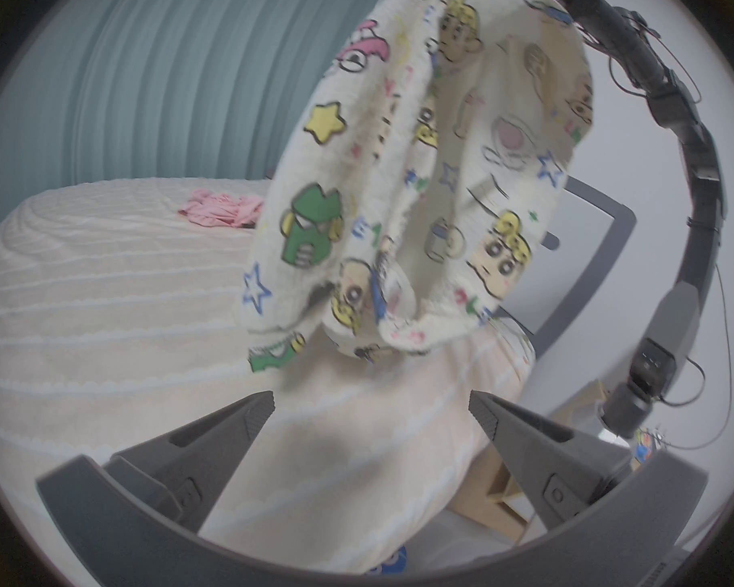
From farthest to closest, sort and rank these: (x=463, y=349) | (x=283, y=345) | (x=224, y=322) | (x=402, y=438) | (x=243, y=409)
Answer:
(x=463, y=349), (x=224, y=322), (x=402, y=438), (x=283, y=345), (x=243, y=409)

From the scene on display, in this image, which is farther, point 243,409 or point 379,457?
point 379,457

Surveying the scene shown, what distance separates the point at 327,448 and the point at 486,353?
373mm

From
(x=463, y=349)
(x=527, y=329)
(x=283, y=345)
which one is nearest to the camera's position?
(x=283, y=345)

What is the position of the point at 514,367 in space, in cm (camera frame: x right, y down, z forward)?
(34.3, 17.3, 40.7)

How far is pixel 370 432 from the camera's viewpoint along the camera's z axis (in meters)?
0.215

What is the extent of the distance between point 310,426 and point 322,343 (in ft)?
0.403

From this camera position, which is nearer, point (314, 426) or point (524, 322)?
point (314, 426)

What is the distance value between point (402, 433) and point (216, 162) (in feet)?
5.395

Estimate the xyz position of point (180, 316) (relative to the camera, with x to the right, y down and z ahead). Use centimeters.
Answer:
(-27.2, 3.4, 24.3)

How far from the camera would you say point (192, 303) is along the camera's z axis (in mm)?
268

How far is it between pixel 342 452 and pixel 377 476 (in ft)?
0.153

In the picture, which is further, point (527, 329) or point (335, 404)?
point (527, 329)

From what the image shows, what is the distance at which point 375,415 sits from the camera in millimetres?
235

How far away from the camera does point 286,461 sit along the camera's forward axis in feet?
0.533

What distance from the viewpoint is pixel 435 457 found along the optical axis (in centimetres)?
20.8

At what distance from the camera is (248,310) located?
0.388 ft

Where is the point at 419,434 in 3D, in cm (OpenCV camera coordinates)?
(6.5, 17.8, 22.9)

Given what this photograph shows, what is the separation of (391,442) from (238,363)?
20.7cm

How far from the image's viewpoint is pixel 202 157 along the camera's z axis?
955 millimetres

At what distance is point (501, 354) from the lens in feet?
1.393

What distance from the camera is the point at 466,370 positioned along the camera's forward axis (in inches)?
13.73
